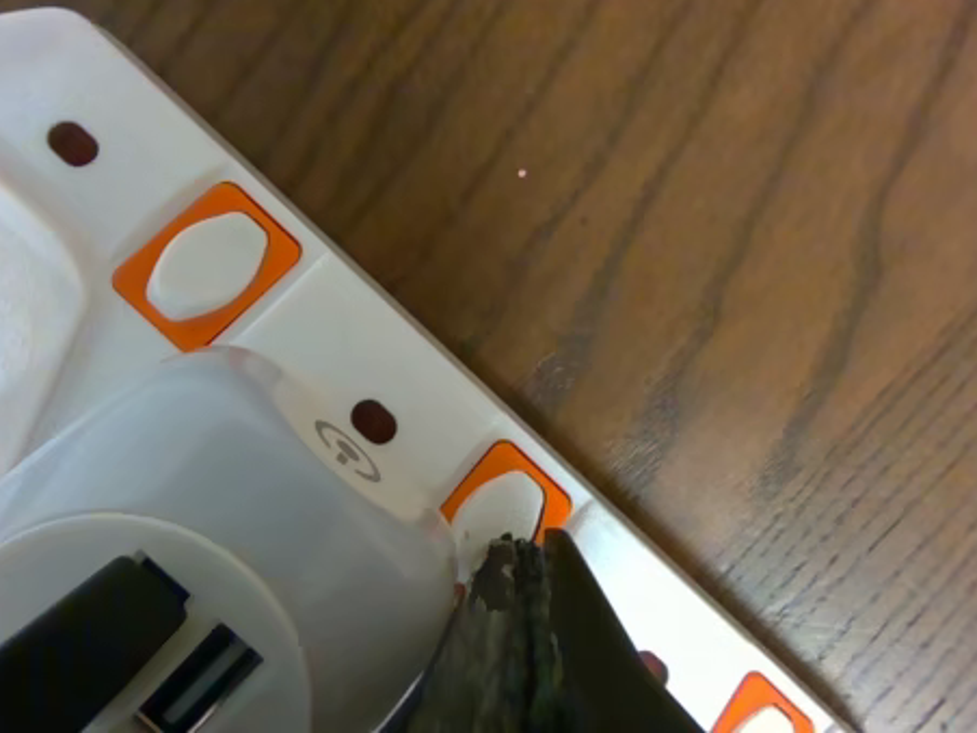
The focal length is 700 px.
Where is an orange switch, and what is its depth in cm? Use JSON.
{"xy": [195, 277], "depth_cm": 9.6}
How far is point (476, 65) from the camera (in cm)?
11.9
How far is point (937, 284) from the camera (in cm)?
12.6
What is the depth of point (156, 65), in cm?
11.6
